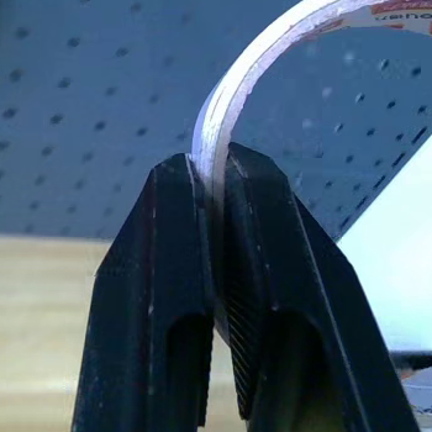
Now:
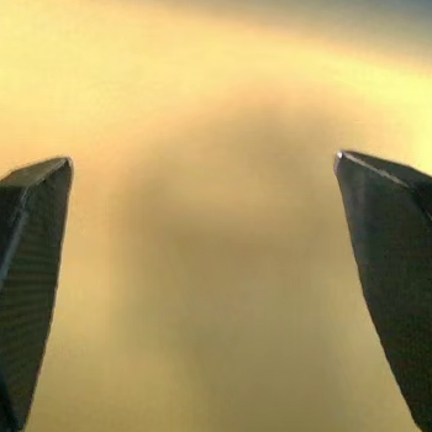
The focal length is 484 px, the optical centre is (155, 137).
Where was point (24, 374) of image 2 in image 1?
on the gripper
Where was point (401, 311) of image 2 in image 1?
on the gripper
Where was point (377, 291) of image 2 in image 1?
on the gripper
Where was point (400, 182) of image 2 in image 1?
on the gripper
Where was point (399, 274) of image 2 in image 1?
on the gripper
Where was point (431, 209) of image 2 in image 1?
on the gripper
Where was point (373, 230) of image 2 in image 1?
on the gripper
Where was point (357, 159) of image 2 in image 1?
on the gripper
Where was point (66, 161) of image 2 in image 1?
on the gripper
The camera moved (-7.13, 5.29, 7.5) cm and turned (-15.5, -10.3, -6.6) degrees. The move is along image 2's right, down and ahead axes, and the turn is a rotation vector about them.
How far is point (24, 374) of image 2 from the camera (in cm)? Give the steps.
Match in image 1: it moves with the camera, so can't triangulate
Estimated depth ≈ 6.9 cm
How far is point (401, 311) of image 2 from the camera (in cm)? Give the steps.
Match in image 1: it moves with the camera, so can't triangulate
Estimated depth ≈ 7.5 cm
